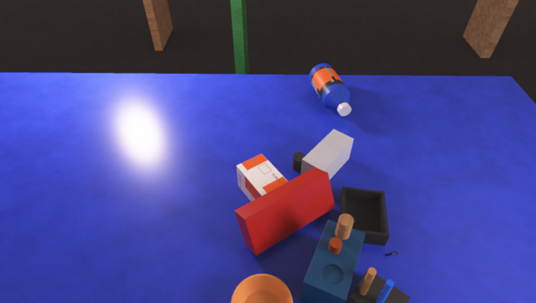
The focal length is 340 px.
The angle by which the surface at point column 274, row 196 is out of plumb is 65 degrees.
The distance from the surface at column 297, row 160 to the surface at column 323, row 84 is 246 millimeters.
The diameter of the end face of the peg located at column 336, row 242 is 18 millimeters.
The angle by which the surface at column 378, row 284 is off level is 0 degrees.
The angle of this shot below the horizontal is 45 degrees.
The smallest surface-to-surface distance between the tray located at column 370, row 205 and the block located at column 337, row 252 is 13 millimeters.
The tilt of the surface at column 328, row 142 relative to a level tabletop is 0 degrees.
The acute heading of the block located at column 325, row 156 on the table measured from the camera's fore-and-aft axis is 39 degrees.
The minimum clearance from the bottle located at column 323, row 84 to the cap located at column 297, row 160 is 165 millimeters.
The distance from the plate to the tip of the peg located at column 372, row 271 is 66 millimeters.
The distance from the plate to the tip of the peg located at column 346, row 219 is 38 millimeters.
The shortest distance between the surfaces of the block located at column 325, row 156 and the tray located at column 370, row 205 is 39 millimeters.
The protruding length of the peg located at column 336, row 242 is 17 millimeters.
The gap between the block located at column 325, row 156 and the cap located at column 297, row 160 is 8 millimeters.
